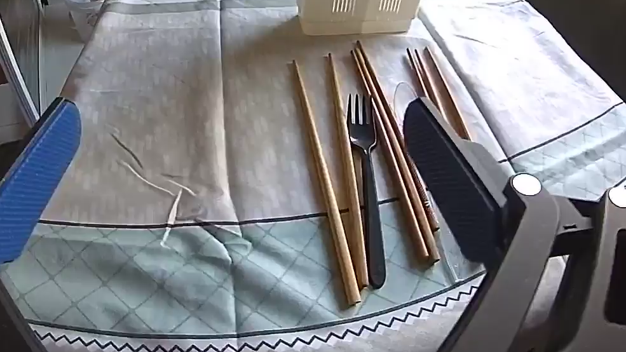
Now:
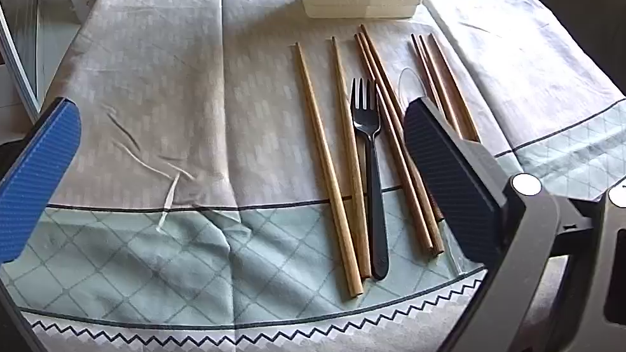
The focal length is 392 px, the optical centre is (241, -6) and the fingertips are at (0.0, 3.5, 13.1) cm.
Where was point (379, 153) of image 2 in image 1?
[375, 166]
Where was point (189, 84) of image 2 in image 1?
[189, 103]
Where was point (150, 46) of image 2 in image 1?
[151, 67]
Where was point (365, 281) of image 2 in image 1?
[363, 289]
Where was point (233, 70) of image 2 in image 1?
[232, 89]
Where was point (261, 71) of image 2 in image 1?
[259, 89]
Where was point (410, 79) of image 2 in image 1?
[406, 92]
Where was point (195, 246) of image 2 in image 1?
[198, 259]
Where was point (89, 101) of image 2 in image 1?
[93, 121]
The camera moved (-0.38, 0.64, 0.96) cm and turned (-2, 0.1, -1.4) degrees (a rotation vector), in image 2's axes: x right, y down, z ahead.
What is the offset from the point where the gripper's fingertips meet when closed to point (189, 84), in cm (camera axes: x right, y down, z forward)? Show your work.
Match in image 1: (189, 103)
Lens distortion: small
Corrected for the turn = (189, 103) rotated by (2, -0.1, 1.4) degrees = (186, 87)
Parallax in x = 186 - 189 = -3 px, too small to triangulate
Estimated depth ~ 32.4 cm
Right of the camera ~ -4.4 cm
Down from the camera ~ 7.6 cm
From the fingertips = (right, down, depth) - fingertips = (-4.4, 7.6, 32.4) - (0.0, 3.5, 13.1) = (-4.4, 4.1, 19.3) cm
Between the fingers? no
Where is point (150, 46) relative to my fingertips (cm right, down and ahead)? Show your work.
Match in image 1: (151, 67)
Lens distortion: small
Corrected for the turn = (151, 67) rotated by (2, -0.1, 1.4) degrees = (149, 51)
Parallax in y = 51 - 46 = 5 px, too small to triangulate
Estimated depth ~ 36.4 cm
Right of the camera ~ -8.7 cm
Down from the camera ~ 5.0 cm
From the fingertips = (right, down, depth) - fingertips = (-8.7, 5.0, 36.4) - (0.0, 3.5, 13.1) = (-8.7, 1.5, 23.3) cm
Between the fingers? no
